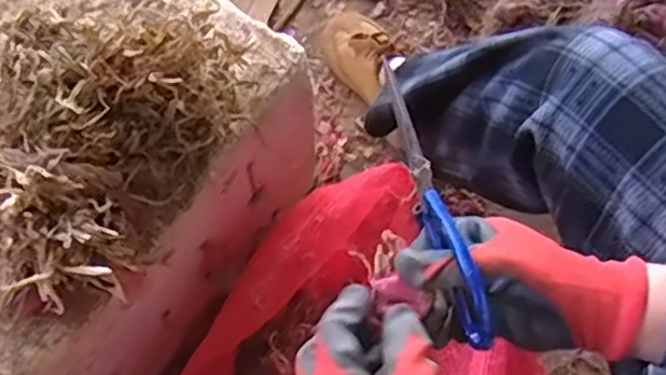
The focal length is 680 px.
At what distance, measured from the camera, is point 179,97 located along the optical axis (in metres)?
0.507

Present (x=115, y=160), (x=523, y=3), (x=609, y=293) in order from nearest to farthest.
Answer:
(x=609, y=293)
(x=115, y=160)
(x=523, y=3)

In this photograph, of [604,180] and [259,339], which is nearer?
[604,180]

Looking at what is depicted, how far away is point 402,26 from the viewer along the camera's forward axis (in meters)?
1.029

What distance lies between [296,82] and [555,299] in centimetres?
32.9

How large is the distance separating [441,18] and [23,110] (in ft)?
2.316

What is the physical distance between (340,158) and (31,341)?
490 millimetres

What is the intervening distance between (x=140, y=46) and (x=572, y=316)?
0.350 m

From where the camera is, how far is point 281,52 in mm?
624

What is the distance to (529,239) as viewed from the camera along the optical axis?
42.7 centimetres

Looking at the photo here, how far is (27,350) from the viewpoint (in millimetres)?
499

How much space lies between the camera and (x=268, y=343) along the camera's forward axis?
2.348ft

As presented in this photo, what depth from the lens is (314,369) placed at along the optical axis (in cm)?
39.6

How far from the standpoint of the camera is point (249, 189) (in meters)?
0.671

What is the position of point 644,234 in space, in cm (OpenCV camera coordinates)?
(20.8, 3.1, 45.3)

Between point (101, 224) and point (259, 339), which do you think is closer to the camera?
point (101, 224)

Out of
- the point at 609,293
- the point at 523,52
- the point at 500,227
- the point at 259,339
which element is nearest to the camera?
the point at 609,293

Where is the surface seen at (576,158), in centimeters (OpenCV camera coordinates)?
(17.4, -2.0, 48.6)

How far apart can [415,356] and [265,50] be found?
339 millimetres

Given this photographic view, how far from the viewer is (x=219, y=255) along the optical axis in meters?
0.636

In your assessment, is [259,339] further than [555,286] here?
Yes

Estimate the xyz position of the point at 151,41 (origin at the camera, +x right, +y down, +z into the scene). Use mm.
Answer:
(-136, -109, 507)

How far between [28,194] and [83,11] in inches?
9.97
